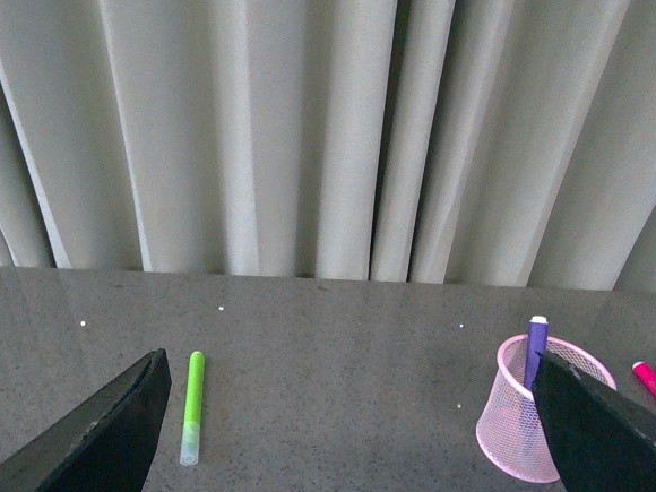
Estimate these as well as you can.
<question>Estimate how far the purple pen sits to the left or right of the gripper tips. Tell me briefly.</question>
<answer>Something like 194 mm right.</answer>
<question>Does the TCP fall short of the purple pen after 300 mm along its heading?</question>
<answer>no</answer>
